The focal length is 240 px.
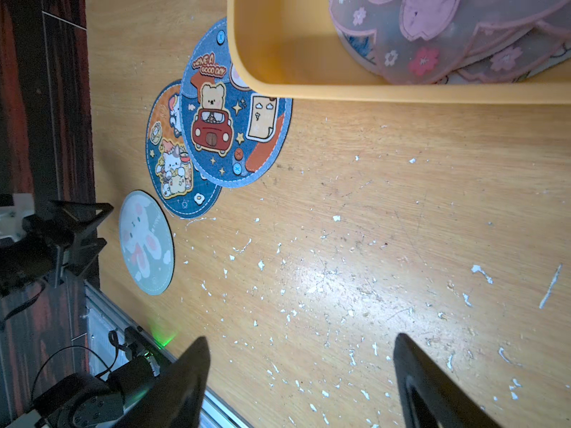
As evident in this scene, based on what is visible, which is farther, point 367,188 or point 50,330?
point 50,330

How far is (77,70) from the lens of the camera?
0.510 metres

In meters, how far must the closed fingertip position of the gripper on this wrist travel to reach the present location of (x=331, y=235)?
0.152

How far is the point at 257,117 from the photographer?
268mm

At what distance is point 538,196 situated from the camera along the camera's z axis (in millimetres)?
154

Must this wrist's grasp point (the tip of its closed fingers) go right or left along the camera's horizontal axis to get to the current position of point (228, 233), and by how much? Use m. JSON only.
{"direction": "left", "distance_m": 0.078}

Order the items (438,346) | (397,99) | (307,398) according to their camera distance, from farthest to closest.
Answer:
(307,398) > (438,346) > (397,99)

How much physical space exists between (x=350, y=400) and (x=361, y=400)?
0.012 metres

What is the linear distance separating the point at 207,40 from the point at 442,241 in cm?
32.8

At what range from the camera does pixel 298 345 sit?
0.279 metres

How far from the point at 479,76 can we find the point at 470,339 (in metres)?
0.181

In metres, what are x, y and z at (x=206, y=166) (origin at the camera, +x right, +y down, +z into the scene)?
(-0.104, -0.059, 0.320)

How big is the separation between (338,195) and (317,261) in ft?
0.226

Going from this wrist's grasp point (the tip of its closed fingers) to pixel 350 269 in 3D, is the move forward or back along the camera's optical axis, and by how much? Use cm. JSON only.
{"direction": "forward", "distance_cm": 13.7}

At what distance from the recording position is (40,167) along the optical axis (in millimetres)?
508

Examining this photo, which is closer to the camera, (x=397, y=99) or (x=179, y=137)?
(x=397, y=99)

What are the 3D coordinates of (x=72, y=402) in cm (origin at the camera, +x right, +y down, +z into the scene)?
(-29.9, 24.6, 34.7)

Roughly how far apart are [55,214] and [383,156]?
0.445 meters

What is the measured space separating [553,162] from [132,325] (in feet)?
2.163

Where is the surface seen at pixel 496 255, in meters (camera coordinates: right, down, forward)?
(0.154, 0.028, 0.170)

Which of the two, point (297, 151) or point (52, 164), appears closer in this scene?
point (297, 151)

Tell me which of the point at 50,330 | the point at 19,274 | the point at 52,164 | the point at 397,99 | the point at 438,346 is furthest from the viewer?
the point at 50,330

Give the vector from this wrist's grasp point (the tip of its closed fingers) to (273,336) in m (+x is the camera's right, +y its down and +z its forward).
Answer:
(-0.018, 0.091, 0.203)

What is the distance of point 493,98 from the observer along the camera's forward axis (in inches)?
4.26

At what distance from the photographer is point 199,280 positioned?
1.197ft

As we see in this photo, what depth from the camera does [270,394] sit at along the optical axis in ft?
1.035

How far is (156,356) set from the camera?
450 mm
